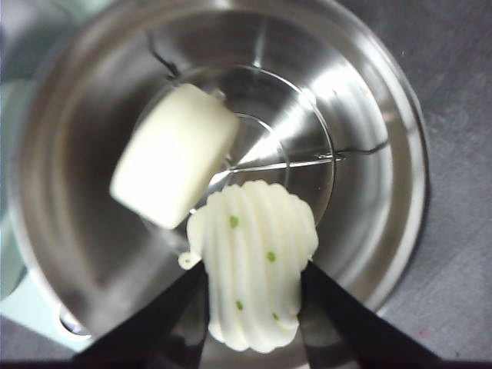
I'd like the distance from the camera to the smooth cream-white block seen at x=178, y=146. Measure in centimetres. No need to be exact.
14 centimetres
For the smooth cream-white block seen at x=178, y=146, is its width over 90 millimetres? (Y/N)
N
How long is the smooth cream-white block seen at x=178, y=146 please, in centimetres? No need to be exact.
6 centimetres
